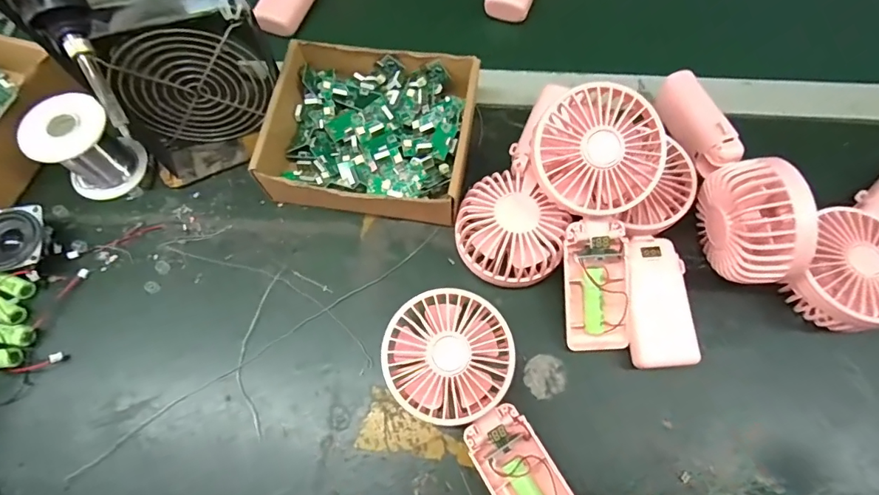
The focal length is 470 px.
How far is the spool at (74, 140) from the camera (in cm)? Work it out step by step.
Opposite edges: (36, 104), (128, 194)
True size ≈ 10.9 cm
Apparent size = sqrt((128 - 36)^2 + (194 - 104)^2) = 129 px
Distance from the camera = focal length * true size / apparent size = 470 * 10.9 / 129 = 39.7 cm
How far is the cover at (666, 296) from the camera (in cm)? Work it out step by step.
Opposite edges: (642, 236), (666, 367)
True size ≈ 9.8 cm
Apparent size = sqrt((666 - 642)^2 + (367 - 236)^2) = 133 px
Distance from the camera = focal length * true size / apparent size = 470 * 9.8 / 133 = 34.6 cm
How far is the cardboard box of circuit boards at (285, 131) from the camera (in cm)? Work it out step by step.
Opposite edges: (265, 115), (470, 142)
True size ≈ 17.9 cm
Apparent size = sqrt((470 - 265)^2 + (142 - 115)^2) = 207 px
Distance from the camera = focal length * true size / apparent size = 470 * 17.9 / 207 = 40.6 cm
